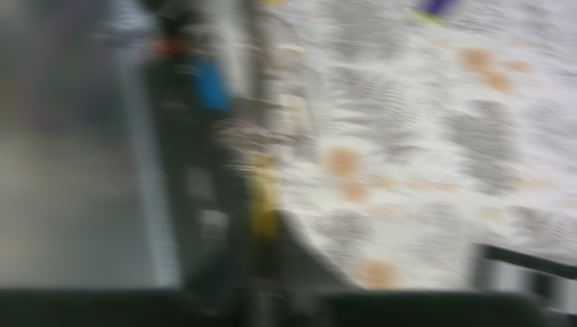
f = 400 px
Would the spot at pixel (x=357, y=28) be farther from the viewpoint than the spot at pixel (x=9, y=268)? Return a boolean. true
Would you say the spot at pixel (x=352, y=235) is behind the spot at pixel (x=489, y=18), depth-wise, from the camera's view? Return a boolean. false
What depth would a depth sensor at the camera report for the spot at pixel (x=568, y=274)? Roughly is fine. 45 cm
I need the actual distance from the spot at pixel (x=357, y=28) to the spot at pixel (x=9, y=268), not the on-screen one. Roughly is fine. 56 cm
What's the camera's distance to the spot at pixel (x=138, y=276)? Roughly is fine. 48 cm
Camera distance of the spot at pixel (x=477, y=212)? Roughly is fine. 50 cm
